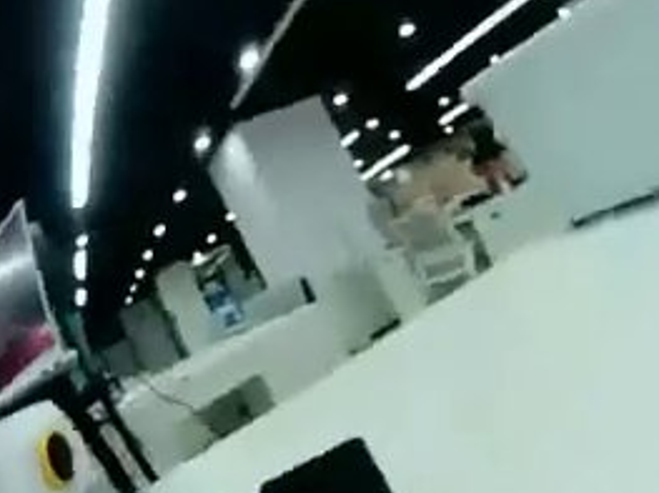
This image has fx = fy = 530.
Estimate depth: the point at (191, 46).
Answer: Approximately 372.4 centimeters.
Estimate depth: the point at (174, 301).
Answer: Approximately 537.8 centimeters.
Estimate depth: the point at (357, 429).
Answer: Approximately 39.8 centimeters.
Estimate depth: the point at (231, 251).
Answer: Approximately 544.0 centimeters.
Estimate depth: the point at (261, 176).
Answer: Approximately 488.9 centimeters.
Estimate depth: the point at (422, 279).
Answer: Approximately 361.5 centimeters.
